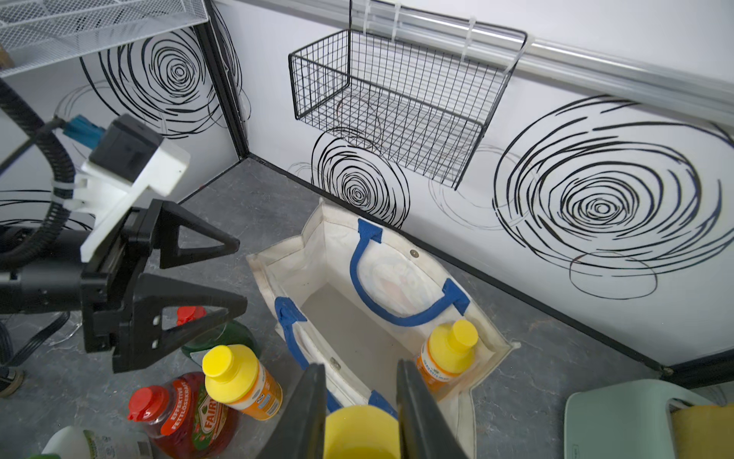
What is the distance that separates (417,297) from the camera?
39.4 cm

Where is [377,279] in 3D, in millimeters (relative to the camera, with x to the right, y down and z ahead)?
(32, 82, 446)

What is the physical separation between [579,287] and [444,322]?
37.9 cm

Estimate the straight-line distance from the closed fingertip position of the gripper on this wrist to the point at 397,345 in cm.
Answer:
44.0

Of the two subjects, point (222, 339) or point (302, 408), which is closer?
point (302, 408)

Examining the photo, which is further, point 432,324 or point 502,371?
point 502,371

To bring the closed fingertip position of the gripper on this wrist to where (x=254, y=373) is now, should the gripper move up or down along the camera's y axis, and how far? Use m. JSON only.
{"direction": "down", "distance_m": 0.101}

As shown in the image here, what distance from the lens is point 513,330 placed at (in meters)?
0.534

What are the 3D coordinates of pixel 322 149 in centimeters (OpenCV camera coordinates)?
(-10.0, -20.1, 69.9)

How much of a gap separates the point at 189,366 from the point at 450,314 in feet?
1.512

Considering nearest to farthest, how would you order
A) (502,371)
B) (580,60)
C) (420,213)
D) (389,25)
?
1. (580,60)
2. (389,25)
3. (502,371)
4. (420,213)

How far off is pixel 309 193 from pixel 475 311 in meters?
0.551

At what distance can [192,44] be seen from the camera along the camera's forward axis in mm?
622

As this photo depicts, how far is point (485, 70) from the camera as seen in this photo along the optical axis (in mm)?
363

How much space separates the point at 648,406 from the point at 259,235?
0.723 meters

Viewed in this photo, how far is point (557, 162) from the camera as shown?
1.380ft

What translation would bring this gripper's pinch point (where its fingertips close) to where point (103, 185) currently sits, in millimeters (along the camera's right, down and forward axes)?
(-174, -78, 78)

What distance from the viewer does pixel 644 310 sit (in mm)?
482

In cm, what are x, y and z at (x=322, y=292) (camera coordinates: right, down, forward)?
(-8.0, 12.8, 54.9)

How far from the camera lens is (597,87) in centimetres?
31.2

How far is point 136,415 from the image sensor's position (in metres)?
0.253

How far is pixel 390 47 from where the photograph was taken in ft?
1.364

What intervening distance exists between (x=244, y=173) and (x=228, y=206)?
132mm

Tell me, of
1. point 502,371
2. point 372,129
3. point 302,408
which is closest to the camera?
point 302,408

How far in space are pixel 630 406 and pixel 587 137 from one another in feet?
1.150

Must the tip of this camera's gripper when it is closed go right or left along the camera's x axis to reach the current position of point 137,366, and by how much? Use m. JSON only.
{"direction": "left", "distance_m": 0.157}

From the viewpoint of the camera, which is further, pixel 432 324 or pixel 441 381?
pixel 432 324
